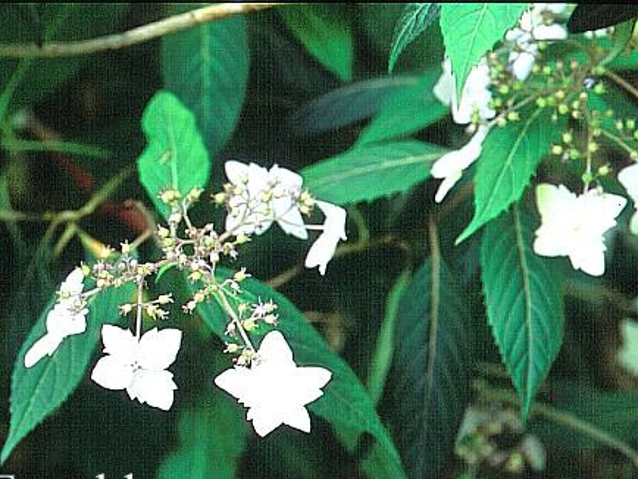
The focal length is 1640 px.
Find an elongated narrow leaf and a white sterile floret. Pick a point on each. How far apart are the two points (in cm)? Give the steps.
Elongated narrow leaf: at (428, 371), depth ~ 50.3 cm
White sterile floret: at (275, 387), depth ~ 42.1 cm
Gap across the image ~ 5.4 cm
Depth gap = 50.3 - 42.1 = 8.2 cm
Distance = sqrt(gap across the image**2 + depth gap**2) = sqrt(5.4**2 + 8.2**2) = 9.8 cm
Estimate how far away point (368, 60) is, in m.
0.549
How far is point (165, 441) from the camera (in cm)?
54.6
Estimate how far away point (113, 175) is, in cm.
52.2
